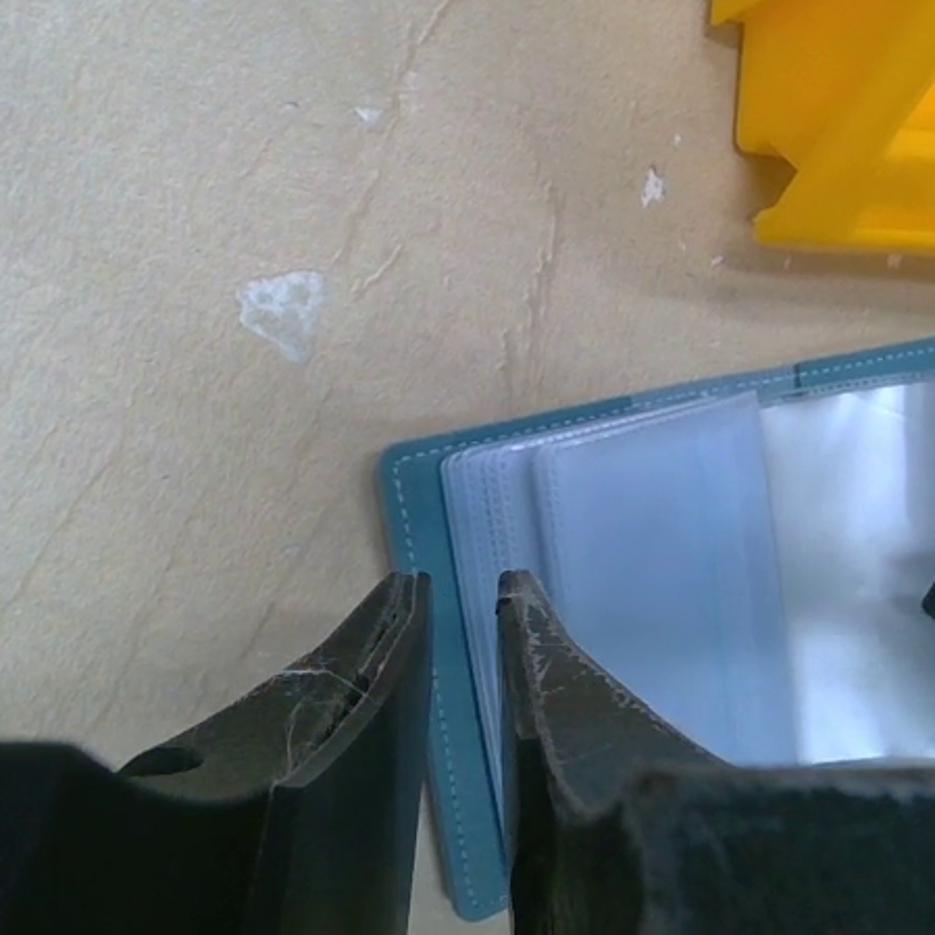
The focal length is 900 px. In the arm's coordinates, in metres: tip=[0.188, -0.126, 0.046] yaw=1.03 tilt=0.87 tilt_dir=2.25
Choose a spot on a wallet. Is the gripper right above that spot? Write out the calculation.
Wallet: pixel (681, 498)
Spot straight below the gripper: (403, 562)
Gap right in the image ≈ 0.060 m
Gap up in the image ≈ 0.011 m
Image right, in the arm's axes = (cos(yaw), sin(yaw)) = (cos(1.03), sin(1.03)) = (0.515, 0.857)
Image up, in the arm's axes = (-sin(yaw), cos(yaw)) = (-0.857, 0.515)
Move = gap right × image right + gap up × image up = 0.060 × (0.515, 0.857) + 0.011 × (-0.857, 0.515) = (0.021, 0.057) m
New position = tip + move = (0.188, -0.126) + (0.021, 0.057) = (0.209, -0.069) m
Length of the move = √(0.021² + 0.057²) = 0.061 m
Lined up (within 0.02 m)? 0.061 ≥ 0.02, so no
